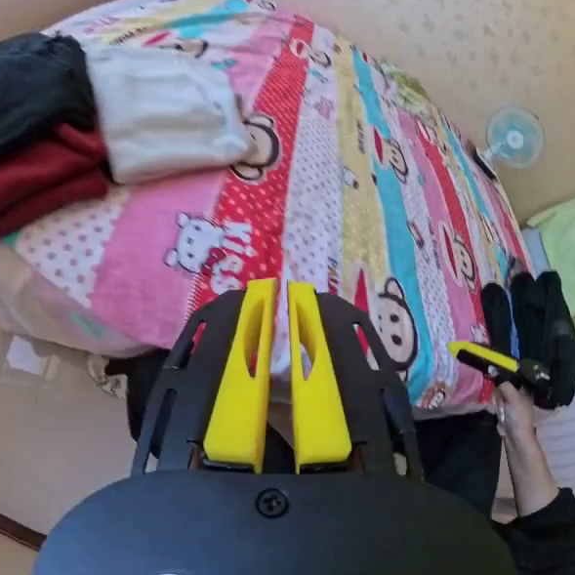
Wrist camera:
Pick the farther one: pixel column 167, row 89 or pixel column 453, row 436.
Pixel column 453, row 436.
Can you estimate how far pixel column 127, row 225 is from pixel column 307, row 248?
27.7 centimeters.
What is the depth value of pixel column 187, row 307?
33.2 centimeters.
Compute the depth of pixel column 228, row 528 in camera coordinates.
4.1 centimeters.
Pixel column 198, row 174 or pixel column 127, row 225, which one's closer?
Pixel column 127, row 225.
